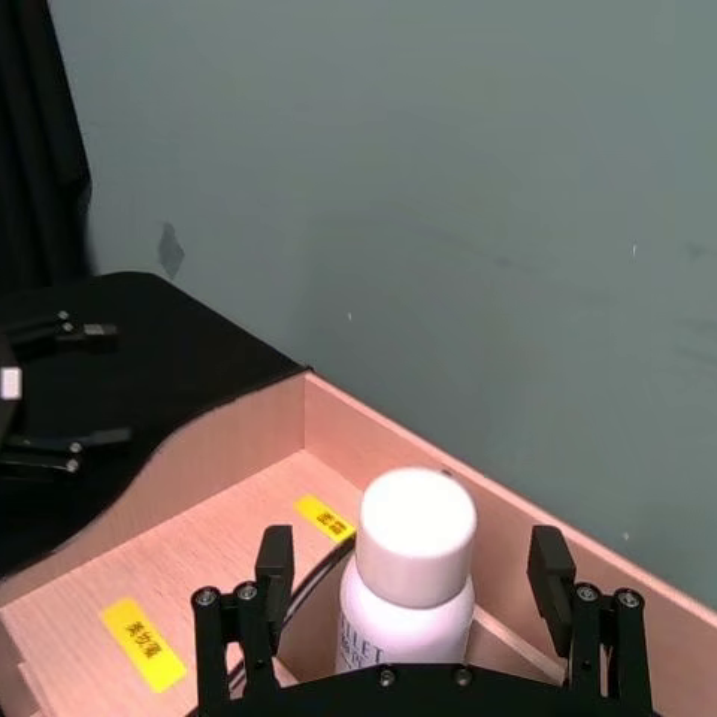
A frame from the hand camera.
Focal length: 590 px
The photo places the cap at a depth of 0.171 m.
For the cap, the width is 0.033 m.
